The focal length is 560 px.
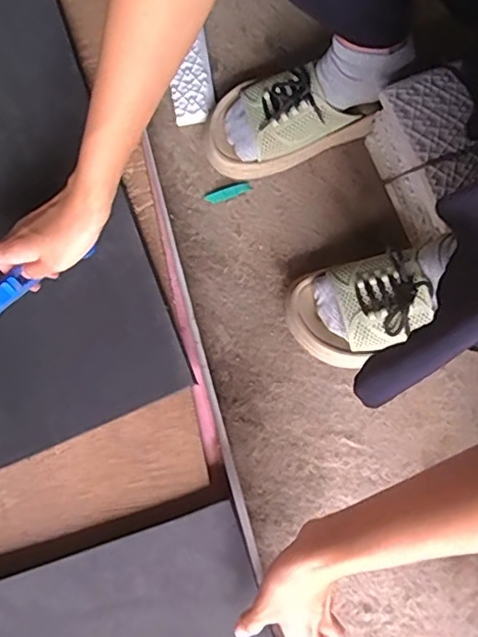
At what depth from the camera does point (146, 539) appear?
0.484 metres

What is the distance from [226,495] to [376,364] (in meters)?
0.189

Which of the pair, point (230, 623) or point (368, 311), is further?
point (368, 311)

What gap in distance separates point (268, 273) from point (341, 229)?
9.4 cm

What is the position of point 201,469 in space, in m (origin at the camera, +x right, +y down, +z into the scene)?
(-0.034, 0.134, 0.508)

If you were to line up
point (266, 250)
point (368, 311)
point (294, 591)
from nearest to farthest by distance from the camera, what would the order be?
1. point (294, 591)
2. point (368, 311)
3. point (266, 250)

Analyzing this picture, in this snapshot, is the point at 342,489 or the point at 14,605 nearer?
the point at 14,605

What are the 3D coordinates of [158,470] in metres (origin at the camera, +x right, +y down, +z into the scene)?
(-0.071, 0.135, 0.507)

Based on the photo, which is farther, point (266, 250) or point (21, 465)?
point (266, 250)

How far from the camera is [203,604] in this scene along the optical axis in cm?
48.0

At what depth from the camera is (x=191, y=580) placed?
1.578 ft

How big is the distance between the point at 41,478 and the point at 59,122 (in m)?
0.353

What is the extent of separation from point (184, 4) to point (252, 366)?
1.157ft

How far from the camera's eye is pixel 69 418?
50.0 cm

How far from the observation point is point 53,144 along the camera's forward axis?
572mm

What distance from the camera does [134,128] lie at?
0.400 meters

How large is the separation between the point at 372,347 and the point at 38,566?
35.7 centimetres

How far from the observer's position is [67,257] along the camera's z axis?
44.8 centimetres

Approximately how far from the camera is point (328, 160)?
61.6 cm

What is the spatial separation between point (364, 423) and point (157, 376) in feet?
0.732

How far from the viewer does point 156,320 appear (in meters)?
0.512

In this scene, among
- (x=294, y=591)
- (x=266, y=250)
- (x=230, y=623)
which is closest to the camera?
(x=294, y=591)

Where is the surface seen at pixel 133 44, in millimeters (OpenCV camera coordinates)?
(-68, -177, 350)
